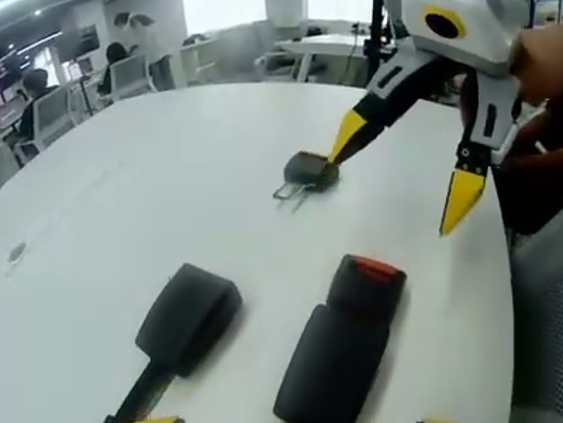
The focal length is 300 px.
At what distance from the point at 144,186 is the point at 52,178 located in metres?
0.269

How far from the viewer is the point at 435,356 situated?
15.9 centimetres

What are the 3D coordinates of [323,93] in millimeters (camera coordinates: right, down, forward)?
(82, -248, 586)

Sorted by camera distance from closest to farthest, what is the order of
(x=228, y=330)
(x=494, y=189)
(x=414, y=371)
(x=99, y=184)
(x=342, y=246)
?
(x=414, y=371), (x=228, y=330), (x=342, y=246), (x=494, y=189), (x=99, y=184)

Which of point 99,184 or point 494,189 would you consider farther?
point 99,184

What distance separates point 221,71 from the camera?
2.898m

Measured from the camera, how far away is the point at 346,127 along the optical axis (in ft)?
0.730

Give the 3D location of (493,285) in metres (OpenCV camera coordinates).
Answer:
(0.176, 0.052, 0.198)

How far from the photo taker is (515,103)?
0.156 metres

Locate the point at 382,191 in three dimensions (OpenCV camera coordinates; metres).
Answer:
(0.104, -0.024, 0.300)

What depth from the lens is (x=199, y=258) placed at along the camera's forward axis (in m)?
0.241

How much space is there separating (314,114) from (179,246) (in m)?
0.326

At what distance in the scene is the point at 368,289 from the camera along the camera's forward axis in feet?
0.607

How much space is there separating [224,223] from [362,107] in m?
0.156

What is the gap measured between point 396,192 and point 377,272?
133 millimetres

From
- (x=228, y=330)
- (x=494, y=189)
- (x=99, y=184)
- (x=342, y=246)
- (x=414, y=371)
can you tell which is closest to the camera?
(x=414, y=371)

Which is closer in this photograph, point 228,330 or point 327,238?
point 228,330

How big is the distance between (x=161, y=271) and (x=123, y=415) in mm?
122

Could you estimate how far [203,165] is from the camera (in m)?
0.365

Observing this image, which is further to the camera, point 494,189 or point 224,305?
point 494,189

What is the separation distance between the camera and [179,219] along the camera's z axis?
0.934ft

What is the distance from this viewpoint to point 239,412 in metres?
0.143

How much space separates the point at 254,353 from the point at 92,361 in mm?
128
